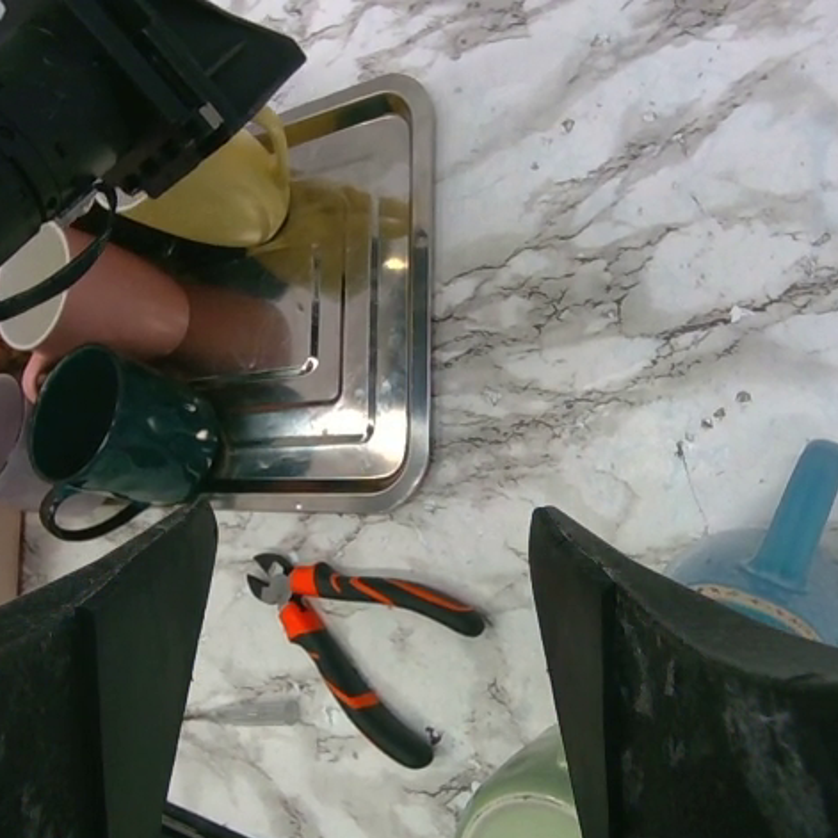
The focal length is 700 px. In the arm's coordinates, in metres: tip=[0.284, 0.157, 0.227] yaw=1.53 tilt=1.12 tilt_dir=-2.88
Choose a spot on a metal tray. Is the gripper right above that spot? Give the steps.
Metal tray: pixel (324, 404)
Where the gripper would land: (628, 533)
Gap right in the picture ≈ -0.176 m
Gap up in the picture ≈ 0.083 m
Picture right, in the arm's axes = (cos(yaw), sin(yaw)) = (cos(1.53), sin(1.53)) = (0.041, 0.999)
Picture up, in the arm's axes = (-sin(yaw), cos(yaw)) = (-0.999, 0.041)
Move = gap right × picture right + gap up × picture up = -0.176 × (0.041, 0.999) + 0.083 × (-0.999, 0.041) = (-0.090, -0.172) m
Target = tip + move = (0.284, 0.157) + (-0.090, -0.172) = (0.194, -0.015) m
Distance to move = √((-0.090)² + (-0.172)²) = 0.194 m
Lined up (within 0.02 m)? 0.194 ≥ 0.02, so no
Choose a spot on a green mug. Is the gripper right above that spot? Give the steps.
Green mug: pixel (123, 431)
Where the gripper would land: (628, 533)
Gap right in the picture ≈ -0.257 m
Gap up in the picture ≈ 0.065 m
Picture right, in the arm's axes = (cos(yaw), sin(yaw)) = (cos(1.53), sin(1.53)) = (0.041, 0.999)
Picture up, in the arm's axes = (-sin(yaw), cos(yaw)) = (-0.999, 0.041)
Move = gap right × picture right + gap up × picture up = -0.257 × (0.041, 0.999) + 0.065 × (-0.999, 0.041) = (-0.075, -0.254) m
Target = tip + move = (0.284, 0.157) + (-0.075, -0.254) = (0.209, -0.097) m
Distance to move = √((-0.075)² + (-0.254)²) = 0.265 m
Lined up (within 0.02 m)? 0.265 ≥ 0.02, so no
